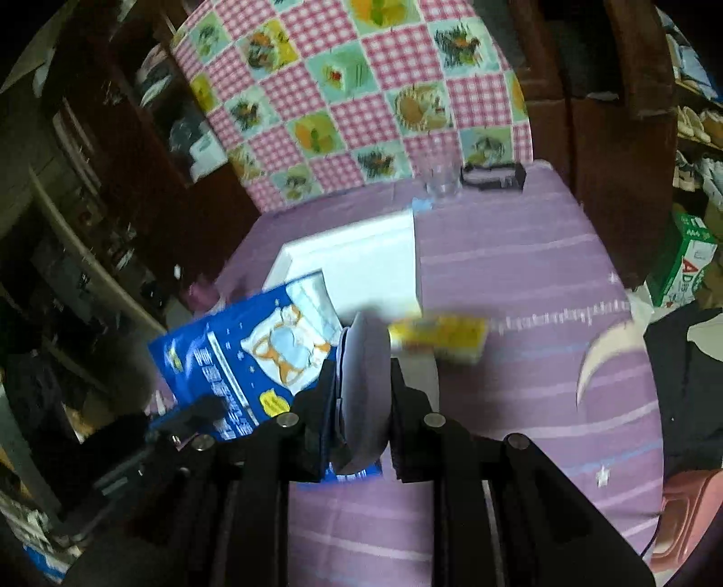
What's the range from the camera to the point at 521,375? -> 24 cm.
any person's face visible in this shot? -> No, none visible
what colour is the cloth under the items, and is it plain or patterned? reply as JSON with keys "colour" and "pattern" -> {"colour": "purple", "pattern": "patterned"}
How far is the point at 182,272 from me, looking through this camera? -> 40 cm.
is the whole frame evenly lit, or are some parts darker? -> Darker on the left side
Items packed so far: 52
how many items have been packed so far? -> 52 items have been packed so far.
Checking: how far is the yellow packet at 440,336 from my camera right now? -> 28 cm.
